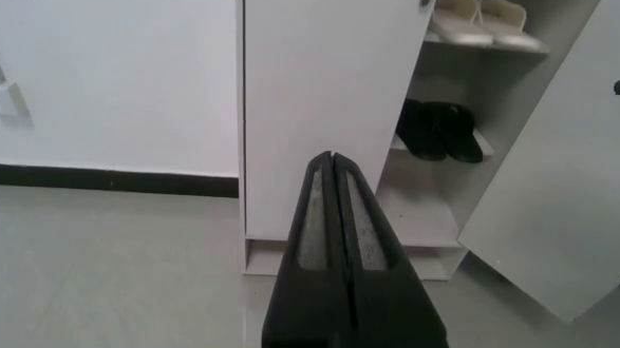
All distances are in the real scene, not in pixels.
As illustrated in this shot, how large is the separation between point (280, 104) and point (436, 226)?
534mm

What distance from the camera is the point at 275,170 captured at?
616 mm

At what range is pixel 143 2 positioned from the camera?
27.83 inches

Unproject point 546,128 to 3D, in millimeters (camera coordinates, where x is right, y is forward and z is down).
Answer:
(400, 588, -77)

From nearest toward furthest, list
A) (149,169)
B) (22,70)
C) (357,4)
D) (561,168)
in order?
(357,4) < (561,168) < (22,70) < (149,169)

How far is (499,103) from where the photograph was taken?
2.371 feet

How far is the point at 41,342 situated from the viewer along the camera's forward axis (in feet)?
2.258

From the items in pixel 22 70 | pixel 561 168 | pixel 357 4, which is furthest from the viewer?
pixel 22 70

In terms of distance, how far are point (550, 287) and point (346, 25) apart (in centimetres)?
62.9

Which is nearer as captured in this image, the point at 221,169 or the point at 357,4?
the point at 357,4

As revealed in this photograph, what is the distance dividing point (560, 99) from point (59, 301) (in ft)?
3.474

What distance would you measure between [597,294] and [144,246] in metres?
0.973

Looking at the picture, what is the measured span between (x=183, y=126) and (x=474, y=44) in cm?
68.6

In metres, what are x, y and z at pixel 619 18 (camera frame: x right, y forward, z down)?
(0.426, 0.484, -0.214)

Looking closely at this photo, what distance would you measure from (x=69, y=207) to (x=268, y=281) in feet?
2.001

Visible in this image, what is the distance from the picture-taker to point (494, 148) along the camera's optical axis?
0.723m

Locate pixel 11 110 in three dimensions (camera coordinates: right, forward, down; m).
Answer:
(-0.721, 0.812, -0.154)

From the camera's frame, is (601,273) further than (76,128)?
No

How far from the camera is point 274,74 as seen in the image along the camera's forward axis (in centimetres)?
50.2

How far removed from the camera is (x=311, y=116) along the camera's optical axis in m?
0.554

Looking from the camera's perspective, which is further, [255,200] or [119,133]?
[119,133]

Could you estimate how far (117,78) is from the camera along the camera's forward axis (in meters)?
0.801

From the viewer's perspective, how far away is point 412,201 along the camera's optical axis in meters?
0.906
